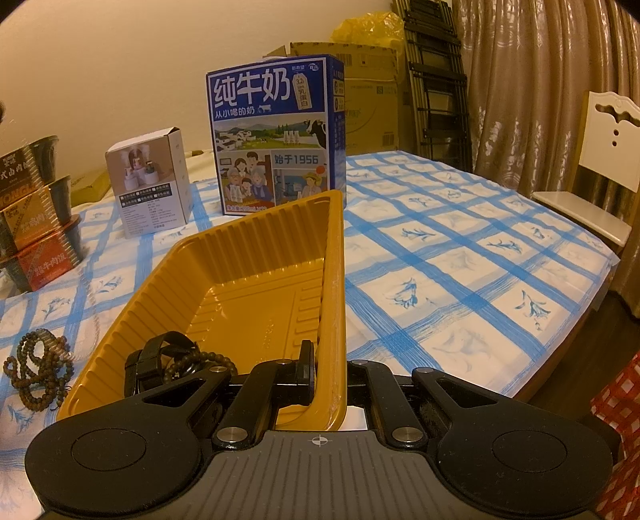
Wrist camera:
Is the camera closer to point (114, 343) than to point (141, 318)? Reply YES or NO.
YES
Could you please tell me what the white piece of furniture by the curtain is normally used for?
Sitting on
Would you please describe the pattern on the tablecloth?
It has a blue and white checked pattern with small blue plant sprigs.
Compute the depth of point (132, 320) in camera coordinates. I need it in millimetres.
Measured from the camera, point (132, 320) is 237mm away.
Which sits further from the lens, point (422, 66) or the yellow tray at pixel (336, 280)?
Out of the yellow tray at pixel (336, 280) and point (422, 66), the one further from the camera is point (422, 66).
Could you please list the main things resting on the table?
Tray, boxes, stacked containers, beaded strands, black strap
